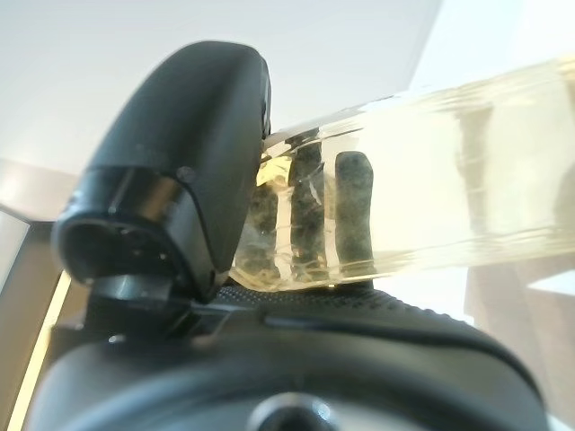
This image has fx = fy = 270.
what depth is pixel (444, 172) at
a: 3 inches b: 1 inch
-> a
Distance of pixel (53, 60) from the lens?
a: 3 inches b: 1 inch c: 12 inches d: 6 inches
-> c
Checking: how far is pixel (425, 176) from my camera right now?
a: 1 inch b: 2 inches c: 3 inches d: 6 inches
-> c
